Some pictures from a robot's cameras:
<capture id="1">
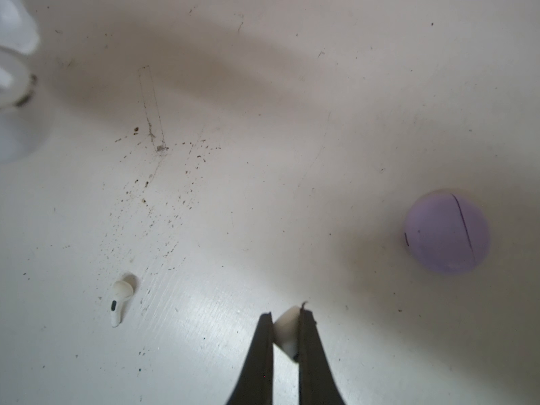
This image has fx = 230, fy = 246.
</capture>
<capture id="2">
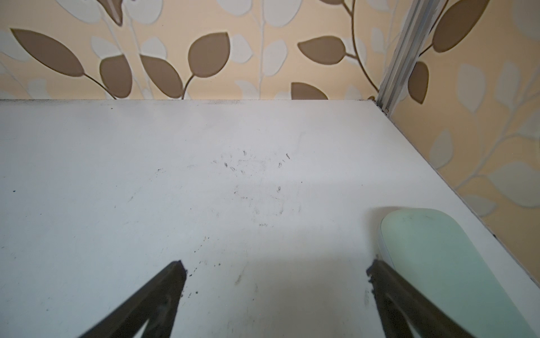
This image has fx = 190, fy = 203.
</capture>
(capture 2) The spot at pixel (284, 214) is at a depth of 0.23 metres.
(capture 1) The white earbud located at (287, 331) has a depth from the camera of 0.09 metres.
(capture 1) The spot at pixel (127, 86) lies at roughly 0.23 metres from the camera.
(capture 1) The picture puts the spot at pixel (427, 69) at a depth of 0.17 metres.
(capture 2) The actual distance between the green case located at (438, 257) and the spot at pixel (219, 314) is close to 0.19 metres.
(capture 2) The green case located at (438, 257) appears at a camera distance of 0.15 metres.
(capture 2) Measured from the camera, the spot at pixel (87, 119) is 0.38 metres away.
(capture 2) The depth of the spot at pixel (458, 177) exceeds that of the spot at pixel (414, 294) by 0.26 metres.
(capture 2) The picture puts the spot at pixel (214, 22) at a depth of 0.38 metres.
